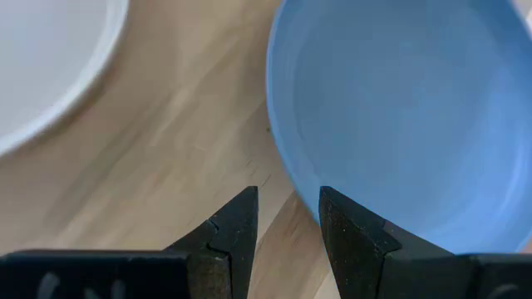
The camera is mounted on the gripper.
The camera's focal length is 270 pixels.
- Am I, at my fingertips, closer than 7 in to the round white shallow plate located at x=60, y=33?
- Yes
